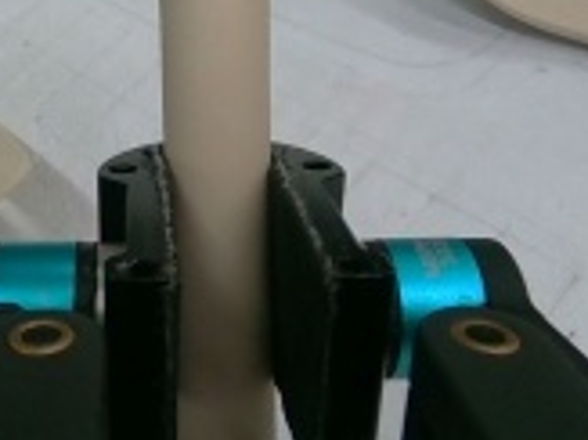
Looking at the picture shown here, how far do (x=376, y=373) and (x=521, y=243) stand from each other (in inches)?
5.56

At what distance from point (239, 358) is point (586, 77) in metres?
0.179

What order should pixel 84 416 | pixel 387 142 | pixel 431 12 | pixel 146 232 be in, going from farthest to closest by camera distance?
1. pixel 431 12
2. pixel 387 142
3. pixel 146 232
4. pixel 84 416

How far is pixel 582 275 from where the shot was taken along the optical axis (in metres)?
0.209

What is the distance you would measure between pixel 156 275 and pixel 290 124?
6.56 inches

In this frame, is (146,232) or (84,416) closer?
(84,416)

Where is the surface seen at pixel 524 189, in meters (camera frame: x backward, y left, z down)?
(-0.223, -0.059, -0.008)

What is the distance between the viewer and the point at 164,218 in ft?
0.286

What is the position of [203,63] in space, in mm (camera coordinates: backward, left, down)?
(-93, 11, -19)

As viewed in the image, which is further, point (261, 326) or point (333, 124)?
point (333, 124)

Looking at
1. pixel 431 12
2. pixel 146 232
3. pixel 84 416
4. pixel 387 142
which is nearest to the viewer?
pixel 84 416

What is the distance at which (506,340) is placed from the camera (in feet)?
0.244

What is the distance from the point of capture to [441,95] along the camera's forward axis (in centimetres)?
24.1

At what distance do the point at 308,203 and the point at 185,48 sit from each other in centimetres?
2.4

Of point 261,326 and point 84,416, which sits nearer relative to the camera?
point 84,416

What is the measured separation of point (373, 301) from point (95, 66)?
20.0 cm

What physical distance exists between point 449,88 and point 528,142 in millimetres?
28

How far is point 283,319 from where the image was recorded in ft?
0.314

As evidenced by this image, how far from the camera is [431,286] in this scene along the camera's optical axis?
0.083 meters

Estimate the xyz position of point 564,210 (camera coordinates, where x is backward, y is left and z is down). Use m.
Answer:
(-0.219, -0.067, -0.003)

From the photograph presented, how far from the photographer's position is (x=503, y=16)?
257mm

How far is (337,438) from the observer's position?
0.083m

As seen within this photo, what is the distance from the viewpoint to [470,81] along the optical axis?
24.3cm
